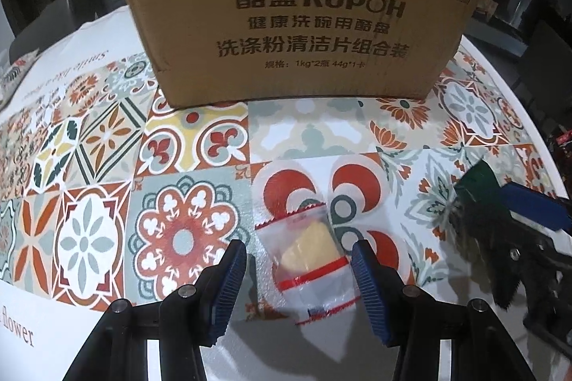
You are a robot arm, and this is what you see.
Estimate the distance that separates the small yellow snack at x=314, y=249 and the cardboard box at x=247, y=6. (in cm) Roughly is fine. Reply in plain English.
As the crow flies, the small yellow snack at x=314, y=249 to the cardboard box at x=247, y=6 is 14 cm.
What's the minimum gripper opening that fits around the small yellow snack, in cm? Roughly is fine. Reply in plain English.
The small yellow snack has a width of 2 cm.
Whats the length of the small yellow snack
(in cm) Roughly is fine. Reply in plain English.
A ruler laid along the small yellow snack would read about 3 cm.
